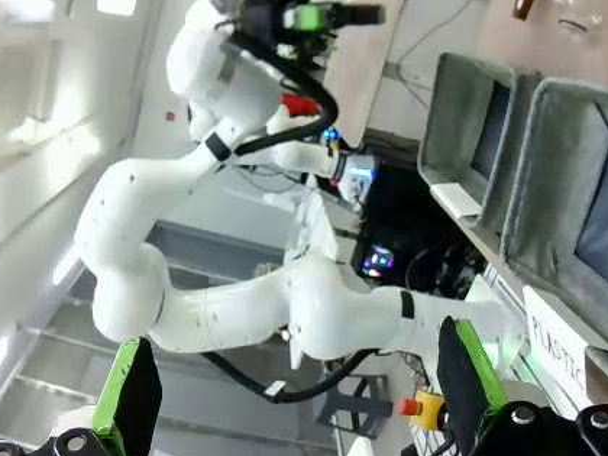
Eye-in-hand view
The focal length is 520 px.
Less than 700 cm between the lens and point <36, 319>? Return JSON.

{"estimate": true}

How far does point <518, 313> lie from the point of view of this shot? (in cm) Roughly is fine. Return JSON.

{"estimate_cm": 89}

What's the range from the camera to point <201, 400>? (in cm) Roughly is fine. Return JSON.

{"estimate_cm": 404}

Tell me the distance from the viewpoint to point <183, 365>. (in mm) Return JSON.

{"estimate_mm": 4344}

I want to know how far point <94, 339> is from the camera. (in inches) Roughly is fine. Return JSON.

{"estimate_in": 163}

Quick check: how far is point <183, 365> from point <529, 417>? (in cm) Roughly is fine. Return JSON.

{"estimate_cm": 452}

